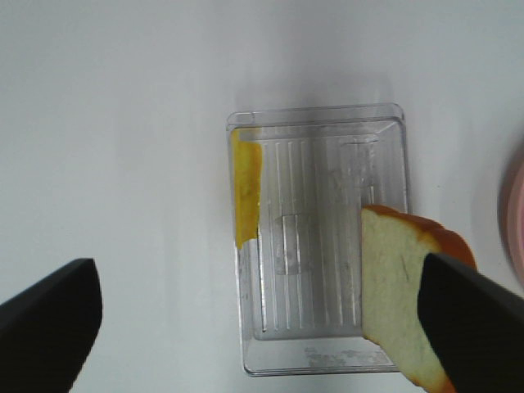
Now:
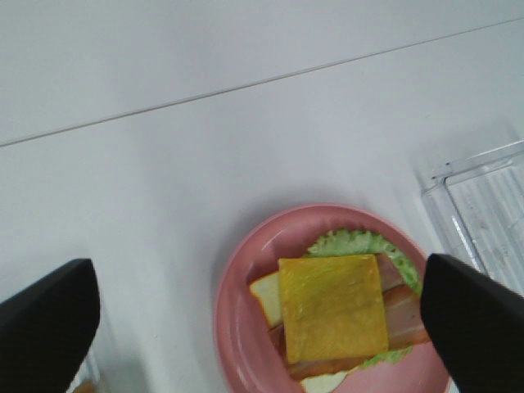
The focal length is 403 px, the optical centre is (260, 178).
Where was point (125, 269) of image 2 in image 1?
[425, 113]
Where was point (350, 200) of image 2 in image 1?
out of view
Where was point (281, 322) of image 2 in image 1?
out of view
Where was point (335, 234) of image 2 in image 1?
out of view
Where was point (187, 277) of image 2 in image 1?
[483, 138]
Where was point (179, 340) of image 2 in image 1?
[461, 196]
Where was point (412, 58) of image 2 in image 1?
out of view
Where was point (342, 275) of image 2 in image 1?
out of view
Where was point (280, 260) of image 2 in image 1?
out of view
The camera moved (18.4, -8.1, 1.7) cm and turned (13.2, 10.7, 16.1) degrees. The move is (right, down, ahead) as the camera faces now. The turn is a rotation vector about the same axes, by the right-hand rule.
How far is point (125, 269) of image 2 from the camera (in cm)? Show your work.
Match in image 1: (425, 113)
Lens distortion: small
Without the rotation = (425, 113) rotated by (-13.2, -10.7, -16.1) degrees = (331, 176)
Parallax in x = 331 - 125 = 206 px
Pixels from centre = 331 - 260 = 71 px
Depth = (focal length × move right - pixels from centre × move ahead) / parallax = (403 × 18.4 - 71 × 1.7) / 206 = (7415.2 - 120.7) / 206 = 7294.5 / 206 = 35.4 cm
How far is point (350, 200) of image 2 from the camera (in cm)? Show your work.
Match in image 1: out of view, so can't triangulate
Estimated depth ≈ 40.4 cm
